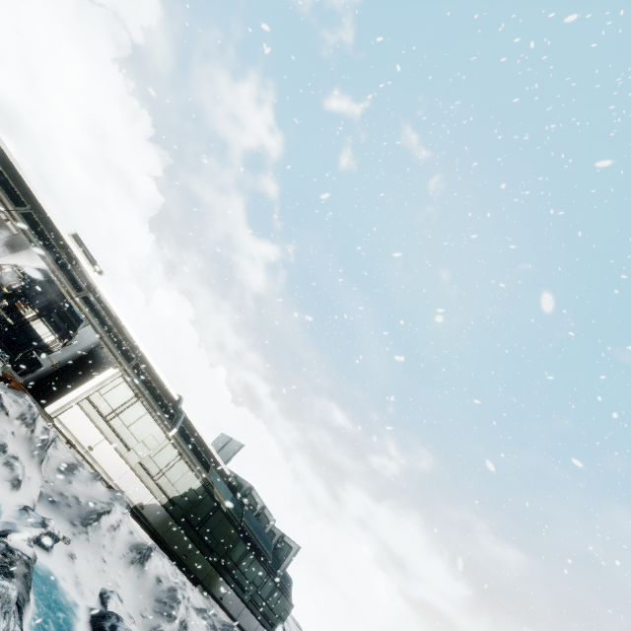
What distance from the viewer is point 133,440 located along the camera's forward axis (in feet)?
44.7

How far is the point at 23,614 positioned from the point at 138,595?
5740mm

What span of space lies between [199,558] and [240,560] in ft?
8.36

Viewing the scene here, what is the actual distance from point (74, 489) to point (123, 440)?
3.71 m

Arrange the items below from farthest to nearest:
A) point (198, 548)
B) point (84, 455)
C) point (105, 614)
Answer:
1. point (198, 548)
2. point (84, 455)
3. point (105, 614)

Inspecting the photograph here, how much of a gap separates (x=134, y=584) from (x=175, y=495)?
5.65 m

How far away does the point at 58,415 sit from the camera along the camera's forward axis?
39.2 ft

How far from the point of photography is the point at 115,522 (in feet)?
33.0

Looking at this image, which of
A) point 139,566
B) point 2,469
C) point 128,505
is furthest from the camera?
point 128,505

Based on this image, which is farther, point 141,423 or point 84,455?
point 141,423

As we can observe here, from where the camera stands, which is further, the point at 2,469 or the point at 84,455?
the point at 84,455

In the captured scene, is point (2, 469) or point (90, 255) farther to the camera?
point (90, 255)

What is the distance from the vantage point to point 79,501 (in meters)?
9.32

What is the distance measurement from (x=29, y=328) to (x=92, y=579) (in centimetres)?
1542

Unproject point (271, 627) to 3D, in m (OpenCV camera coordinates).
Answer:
(-2.55, 18.16, 18.36)

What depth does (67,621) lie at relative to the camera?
6250 millimetres

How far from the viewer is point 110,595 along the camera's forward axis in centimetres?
790

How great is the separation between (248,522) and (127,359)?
11388 mm

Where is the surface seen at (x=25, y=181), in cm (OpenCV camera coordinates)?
(-1242, -571, 1349)

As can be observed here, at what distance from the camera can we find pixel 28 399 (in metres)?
9.14

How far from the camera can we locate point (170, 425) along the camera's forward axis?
15.2 m

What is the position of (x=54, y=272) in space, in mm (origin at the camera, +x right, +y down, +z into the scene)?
(-10112, -1663, 12234)

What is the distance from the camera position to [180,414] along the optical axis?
16.1 meters
